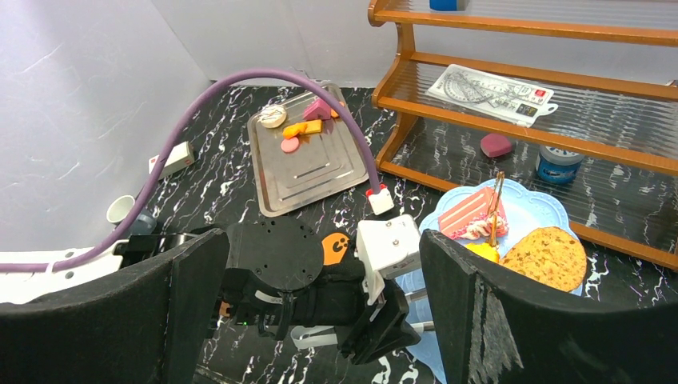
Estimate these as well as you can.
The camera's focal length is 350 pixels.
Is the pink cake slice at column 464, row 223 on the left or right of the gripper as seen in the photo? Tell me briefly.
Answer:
My answer: right.
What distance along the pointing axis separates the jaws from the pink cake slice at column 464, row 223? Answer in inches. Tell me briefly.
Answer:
Close to 5.0 inches.
